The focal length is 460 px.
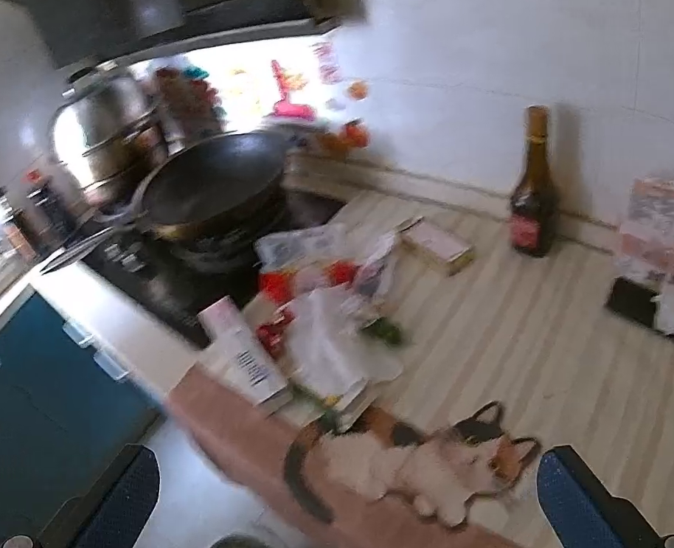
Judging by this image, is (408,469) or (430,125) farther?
(430,125)

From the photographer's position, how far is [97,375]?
4.455 ft

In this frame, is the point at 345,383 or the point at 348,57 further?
the point at 348,57

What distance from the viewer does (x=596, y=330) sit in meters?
0.582

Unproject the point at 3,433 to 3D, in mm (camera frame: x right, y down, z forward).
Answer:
(-1033, 455, 1082)

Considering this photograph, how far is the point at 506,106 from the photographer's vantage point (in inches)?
25.93

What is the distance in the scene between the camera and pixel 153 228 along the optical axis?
2.619 ft

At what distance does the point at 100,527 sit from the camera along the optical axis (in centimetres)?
8.2

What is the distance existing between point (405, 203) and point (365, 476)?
21.35 inches

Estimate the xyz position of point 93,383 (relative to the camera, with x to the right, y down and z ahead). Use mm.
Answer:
(-811, 343, 1349)

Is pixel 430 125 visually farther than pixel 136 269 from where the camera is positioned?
No

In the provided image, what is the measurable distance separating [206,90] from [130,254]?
1.487ft

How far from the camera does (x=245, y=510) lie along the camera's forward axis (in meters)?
1.290

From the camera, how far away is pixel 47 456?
1229 mm

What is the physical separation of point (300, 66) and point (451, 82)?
1.053ft

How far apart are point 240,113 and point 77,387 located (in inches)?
38.97

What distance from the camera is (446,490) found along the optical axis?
18.68 inches

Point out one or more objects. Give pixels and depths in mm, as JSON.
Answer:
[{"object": "wok", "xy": [214, 183], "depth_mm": 928}, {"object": "desk", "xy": [571, 363], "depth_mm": 556}]
